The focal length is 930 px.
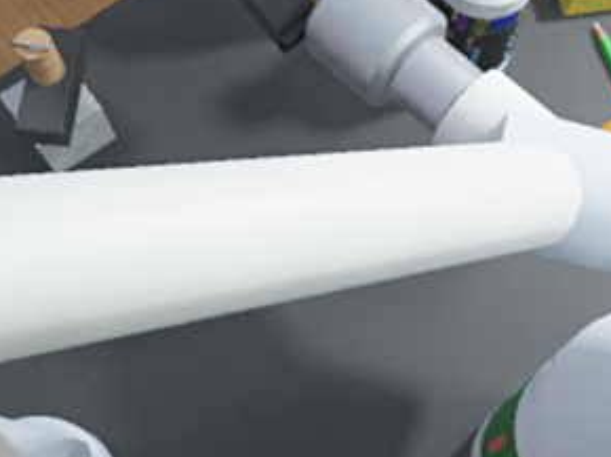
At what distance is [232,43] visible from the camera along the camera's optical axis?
27.99 inches

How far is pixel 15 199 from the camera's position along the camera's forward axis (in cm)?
28.4

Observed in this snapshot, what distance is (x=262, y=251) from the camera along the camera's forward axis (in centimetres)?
32.9

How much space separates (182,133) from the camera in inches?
27.03

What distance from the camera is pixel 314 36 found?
1.730 feet

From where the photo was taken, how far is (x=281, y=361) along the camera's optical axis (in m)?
0.628

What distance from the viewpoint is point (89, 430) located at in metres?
0.617

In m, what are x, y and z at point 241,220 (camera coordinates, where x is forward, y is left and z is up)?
(0.325, 0.022, 0.003)

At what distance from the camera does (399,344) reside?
630mm

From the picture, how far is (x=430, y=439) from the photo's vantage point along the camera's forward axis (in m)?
0.608
